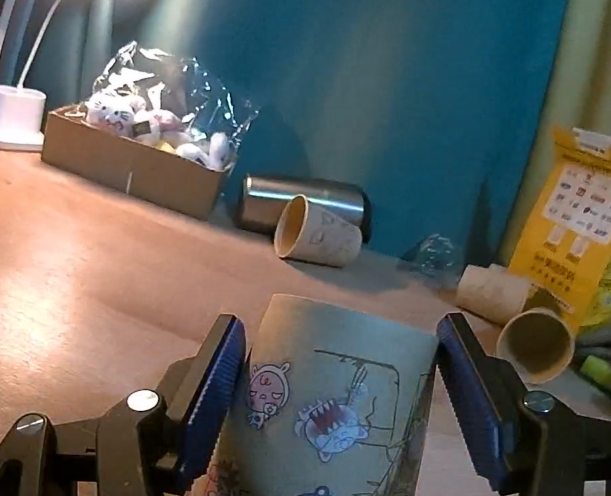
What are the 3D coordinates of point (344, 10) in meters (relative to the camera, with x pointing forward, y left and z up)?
(0.504, -0.050, 0.331)

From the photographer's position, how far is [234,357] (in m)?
0.103

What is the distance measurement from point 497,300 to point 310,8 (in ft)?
1.498

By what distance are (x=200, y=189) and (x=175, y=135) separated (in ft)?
0.288

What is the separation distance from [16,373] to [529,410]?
226 millimetres

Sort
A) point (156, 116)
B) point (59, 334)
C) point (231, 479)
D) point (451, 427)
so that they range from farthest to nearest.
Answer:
point (156, 116), point (451, 427), point (59, 334), point (231, 479)

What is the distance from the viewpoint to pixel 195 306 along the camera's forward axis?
30.8 cm

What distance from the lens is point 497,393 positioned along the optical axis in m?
0.078

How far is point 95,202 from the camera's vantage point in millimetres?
421

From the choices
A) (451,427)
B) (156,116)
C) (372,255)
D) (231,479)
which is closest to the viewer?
(231,479)

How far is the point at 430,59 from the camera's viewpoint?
0.524m

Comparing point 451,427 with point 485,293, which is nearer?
point 451,427

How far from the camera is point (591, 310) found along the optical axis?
0.401 meters

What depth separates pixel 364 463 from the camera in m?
0.086

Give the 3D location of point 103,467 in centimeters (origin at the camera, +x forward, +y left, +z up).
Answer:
(5.9, 3.6, -3.9)

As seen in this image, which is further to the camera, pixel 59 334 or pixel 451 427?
pixel 451 427

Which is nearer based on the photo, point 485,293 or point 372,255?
point 485,293

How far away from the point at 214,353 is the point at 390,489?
5.4 centimetres

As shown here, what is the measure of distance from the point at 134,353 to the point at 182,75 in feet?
1.350

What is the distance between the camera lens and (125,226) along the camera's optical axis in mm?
394

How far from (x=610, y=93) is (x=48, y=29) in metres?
0.888

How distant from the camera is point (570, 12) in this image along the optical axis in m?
0.482

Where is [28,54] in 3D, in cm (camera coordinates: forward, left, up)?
(47.5, 43.7, 28.2)
